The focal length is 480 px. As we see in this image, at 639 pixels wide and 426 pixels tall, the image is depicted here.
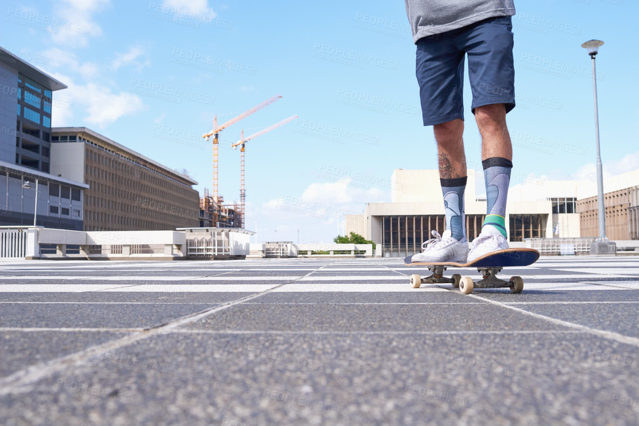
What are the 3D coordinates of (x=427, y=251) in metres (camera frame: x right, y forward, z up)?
(0.75, 3.33, -0.27)

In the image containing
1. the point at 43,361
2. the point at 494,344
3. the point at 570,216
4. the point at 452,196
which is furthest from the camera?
the point at 570,216

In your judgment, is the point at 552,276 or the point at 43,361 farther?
the point at 552,276

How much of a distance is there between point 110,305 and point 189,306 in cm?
38

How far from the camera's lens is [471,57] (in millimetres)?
3047

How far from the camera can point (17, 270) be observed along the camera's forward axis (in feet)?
24.4

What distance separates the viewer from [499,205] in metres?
3.01

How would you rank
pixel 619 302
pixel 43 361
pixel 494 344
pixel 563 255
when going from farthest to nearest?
pixel 563 255, pixel 619 302, pixel 494 344, pixel 43 361

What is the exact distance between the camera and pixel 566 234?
7200 cm

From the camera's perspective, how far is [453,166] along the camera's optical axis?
359 cm

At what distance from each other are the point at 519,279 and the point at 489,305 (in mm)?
689

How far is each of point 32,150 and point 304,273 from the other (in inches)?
2687

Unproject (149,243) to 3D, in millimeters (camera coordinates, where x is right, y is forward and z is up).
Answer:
(-9519, 26922, -1714)

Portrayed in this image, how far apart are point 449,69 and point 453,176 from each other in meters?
0.77

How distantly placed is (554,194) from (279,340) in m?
81.7

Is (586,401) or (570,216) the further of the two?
(570,216)

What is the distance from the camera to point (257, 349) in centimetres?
119

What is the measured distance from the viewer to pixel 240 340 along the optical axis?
132 centimetres

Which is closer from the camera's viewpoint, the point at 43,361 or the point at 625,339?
the point at 43,361

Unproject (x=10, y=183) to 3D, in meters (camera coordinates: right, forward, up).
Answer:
(-32.12, 50.03, 3.07)

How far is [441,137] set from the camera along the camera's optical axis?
357 centimetres

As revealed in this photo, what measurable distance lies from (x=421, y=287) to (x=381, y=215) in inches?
2822

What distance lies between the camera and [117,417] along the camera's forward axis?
2.37 feet
